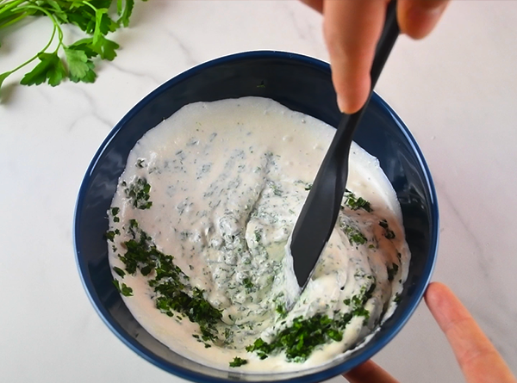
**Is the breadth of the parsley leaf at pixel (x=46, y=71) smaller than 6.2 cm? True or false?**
true

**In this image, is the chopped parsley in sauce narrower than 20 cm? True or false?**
true

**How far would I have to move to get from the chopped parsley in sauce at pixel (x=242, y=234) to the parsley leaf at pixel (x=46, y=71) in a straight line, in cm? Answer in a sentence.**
The distance is about 15.7 cm.

